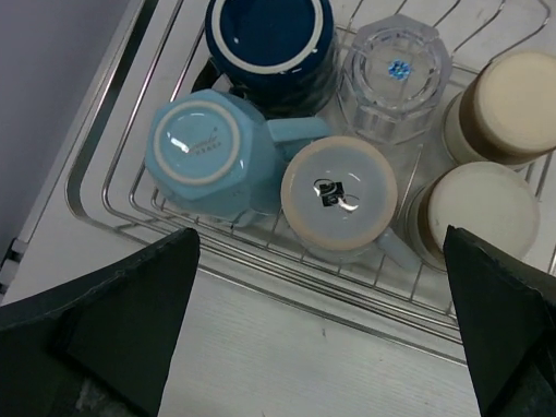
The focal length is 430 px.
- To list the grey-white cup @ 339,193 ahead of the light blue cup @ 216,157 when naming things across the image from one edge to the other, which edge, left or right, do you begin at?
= right
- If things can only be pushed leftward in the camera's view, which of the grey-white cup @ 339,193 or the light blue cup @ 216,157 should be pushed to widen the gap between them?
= the light blue cup
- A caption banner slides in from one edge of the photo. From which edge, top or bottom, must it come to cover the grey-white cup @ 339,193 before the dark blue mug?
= bottom
